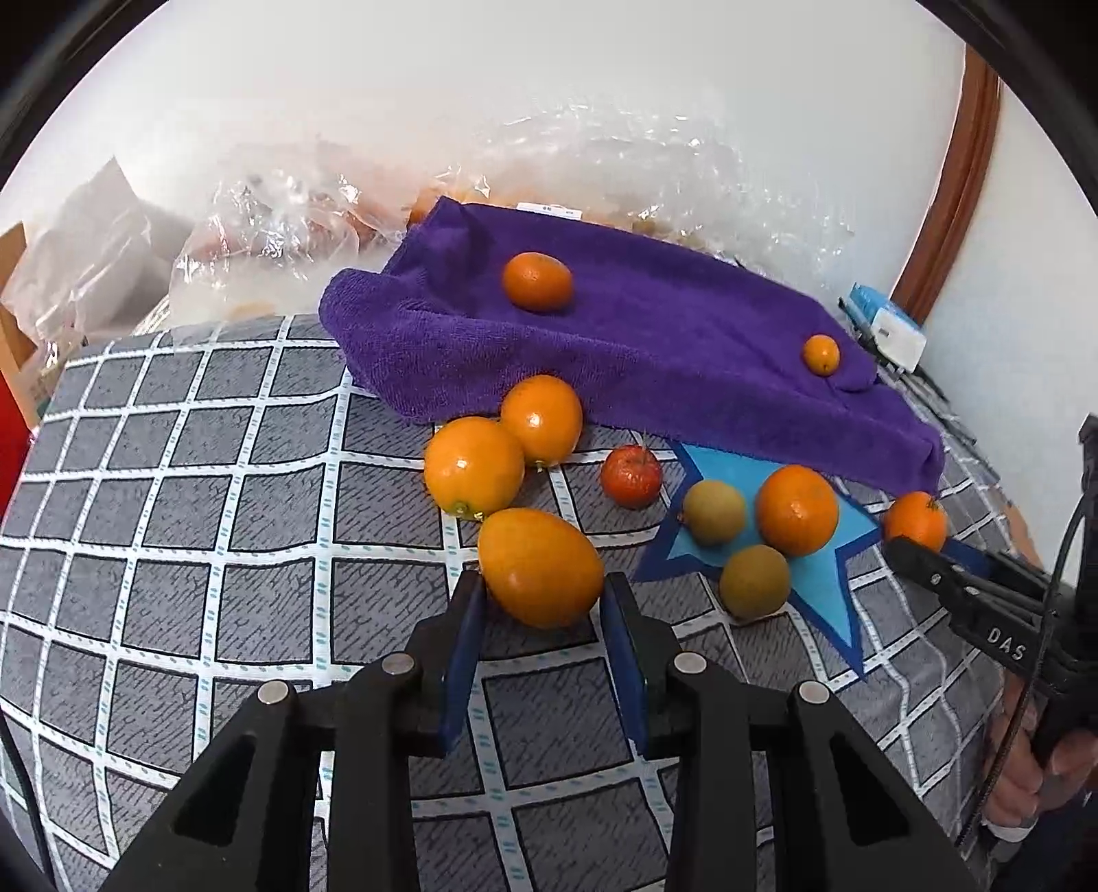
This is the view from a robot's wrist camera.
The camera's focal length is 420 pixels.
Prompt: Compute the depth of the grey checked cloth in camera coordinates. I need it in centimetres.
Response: around 11.7 cm

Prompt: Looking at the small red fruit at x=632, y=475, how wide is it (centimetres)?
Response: around 2.3 cm

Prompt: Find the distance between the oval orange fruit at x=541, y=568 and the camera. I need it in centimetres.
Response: around 10.2 cm

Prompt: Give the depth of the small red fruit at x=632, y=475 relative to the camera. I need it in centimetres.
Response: around 14.6 cm

